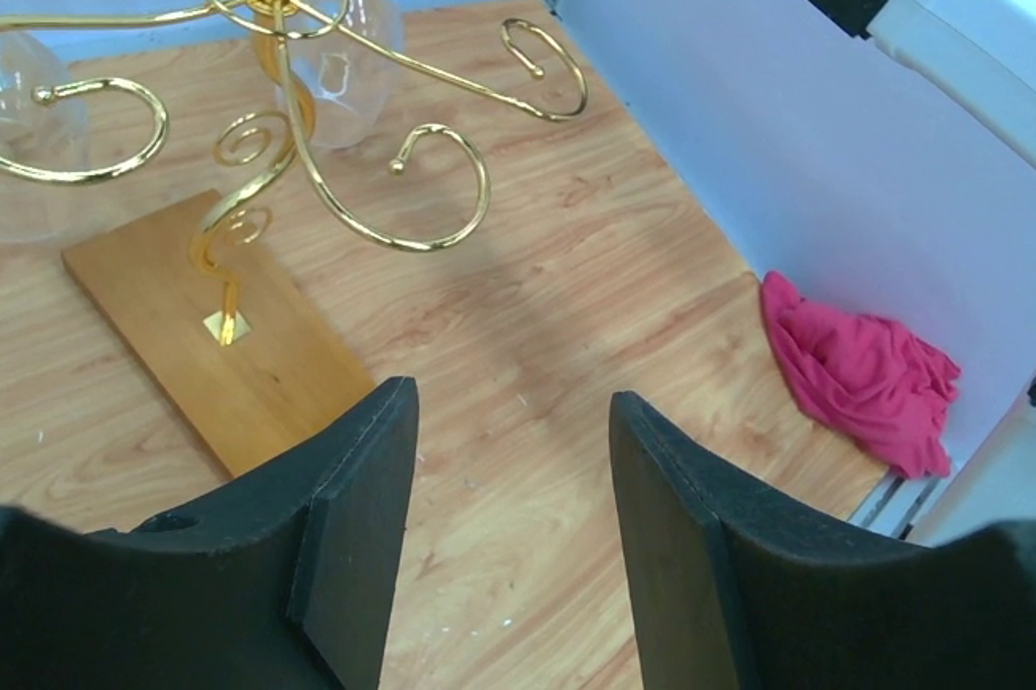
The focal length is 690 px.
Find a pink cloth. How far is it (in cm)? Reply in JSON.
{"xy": [871, 378], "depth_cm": 70.7}
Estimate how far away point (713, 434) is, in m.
0.66
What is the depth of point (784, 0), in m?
0.72
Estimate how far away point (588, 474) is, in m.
0.58
